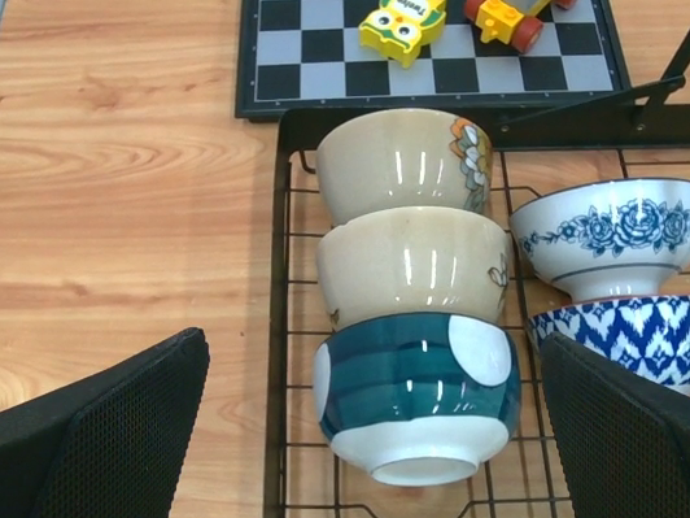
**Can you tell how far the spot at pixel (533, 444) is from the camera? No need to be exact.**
349 millimeters.

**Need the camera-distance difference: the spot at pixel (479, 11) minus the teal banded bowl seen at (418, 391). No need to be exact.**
Close to 190 millimeters.

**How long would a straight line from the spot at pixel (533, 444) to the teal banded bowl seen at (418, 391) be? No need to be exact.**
Around 140 millimeters.

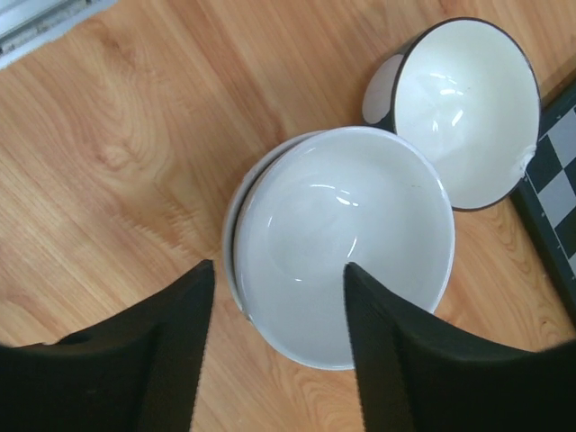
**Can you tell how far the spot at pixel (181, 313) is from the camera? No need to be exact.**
95 millimeters.

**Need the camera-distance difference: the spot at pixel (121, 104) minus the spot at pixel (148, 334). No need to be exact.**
Close to 142 millimeters.

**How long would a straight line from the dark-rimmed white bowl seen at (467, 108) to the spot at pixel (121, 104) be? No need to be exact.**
Around 224 millimeters.

